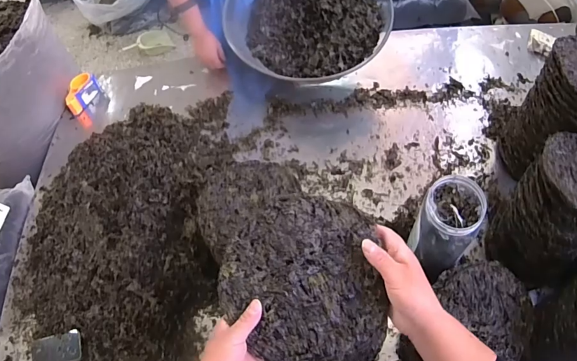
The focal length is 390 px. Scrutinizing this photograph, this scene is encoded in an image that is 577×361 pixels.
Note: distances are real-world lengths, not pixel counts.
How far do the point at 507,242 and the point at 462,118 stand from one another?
40.6 cm

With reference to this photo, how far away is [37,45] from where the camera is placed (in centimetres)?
93.6

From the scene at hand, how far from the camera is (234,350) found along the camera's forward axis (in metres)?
0.399

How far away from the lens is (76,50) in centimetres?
242.0

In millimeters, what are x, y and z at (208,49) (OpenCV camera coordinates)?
(-233, -386, 1091)

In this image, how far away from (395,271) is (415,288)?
0.028 m

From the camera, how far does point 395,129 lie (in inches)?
38.52

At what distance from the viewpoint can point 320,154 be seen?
968 mm

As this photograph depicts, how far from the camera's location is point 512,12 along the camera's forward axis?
4.694 feet

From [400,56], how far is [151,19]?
75.34 inches

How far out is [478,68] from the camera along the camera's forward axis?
3.510 feet

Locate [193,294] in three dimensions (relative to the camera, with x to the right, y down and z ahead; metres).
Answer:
(-0.192, 0.243, 0.778)

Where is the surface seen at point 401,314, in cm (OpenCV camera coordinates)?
(12.4, 14.4, 39.1)

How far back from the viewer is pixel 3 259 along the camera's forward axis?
84.9 cm

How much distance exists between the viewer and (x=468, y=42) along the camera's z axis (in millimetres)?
1139
